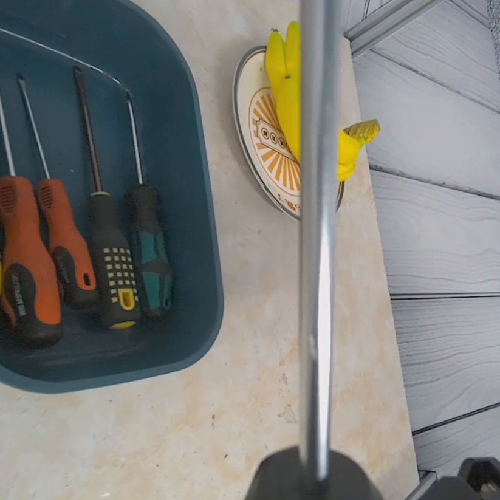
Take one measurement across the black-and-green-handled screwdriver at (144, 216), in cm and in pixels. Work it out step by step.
True span ≈ 17.6 cm
Edges: (126, 95), (160, 316)
Apparent span = √((160 - 126)² + (316 - 95)²) = 224 px
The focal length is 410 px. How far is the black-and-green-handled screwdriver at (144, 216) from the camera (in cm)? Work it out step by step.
Depth = focal length · true span / apparent span = 410 · 17.6 / 224 = 32.2 cm
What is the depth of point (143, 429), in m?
0.319
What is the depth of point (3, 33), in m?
0.275
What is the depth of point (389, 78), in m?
0.689
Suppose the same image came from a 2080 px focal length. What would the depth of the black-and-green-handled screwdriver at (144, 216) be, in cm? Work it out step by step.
Depth = focal length · true span / apparent span = 2080 · 17.6 / 224 = 163.4 cm
